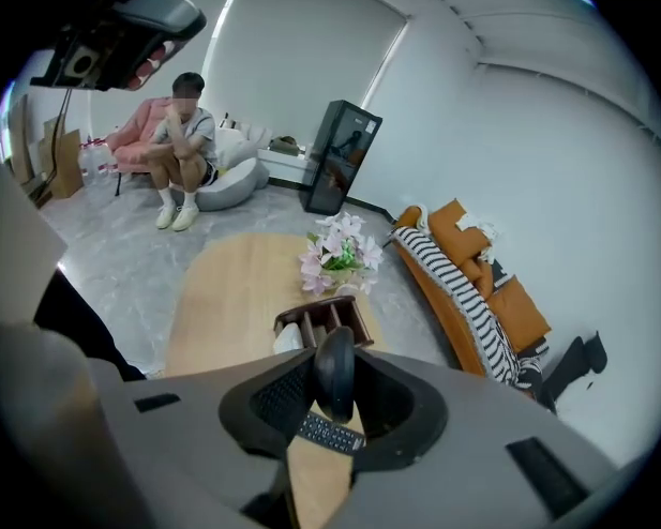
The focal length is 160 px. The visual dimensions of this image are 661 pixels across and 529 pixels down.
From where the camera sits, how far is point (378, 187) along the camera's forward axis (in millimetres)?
2081

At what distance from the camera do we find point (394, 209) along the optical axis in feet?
7.631

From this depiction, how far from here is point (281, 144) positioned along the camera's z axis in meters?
1.483

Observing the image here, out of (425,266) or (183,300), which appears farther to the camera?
(425,266)

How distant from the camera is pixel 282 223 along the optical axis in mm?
1372

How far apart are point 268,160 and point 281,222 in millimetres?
859

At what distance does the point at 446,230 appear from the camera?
1183 millimetres

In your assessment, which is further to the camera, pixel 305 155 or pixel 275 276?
pixel 305 155

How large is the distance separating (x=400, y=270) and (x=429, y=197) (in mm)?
1105

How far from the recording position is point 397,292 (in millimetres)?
1288

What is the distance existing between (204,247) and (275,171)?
125.1 centimetres

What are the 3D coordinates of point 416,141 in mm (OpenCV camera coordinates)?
(1069, -1551, 1612)

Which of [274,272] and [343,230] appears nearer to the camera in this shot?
[343,230]

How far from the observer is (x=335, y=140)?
1159 mm

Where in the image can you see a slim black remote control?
[330, 433]

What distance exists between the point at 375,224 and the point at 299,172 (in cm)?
115.1

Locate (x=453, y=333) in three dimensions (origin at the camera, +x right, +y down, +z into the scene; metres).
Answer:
(0.819, 0.458, 0.869)

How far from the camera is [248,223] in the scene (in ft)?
4.009

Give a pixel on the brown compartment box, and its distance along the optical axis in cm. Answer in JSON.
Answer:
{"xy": [323, 317], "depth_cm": 31.4}
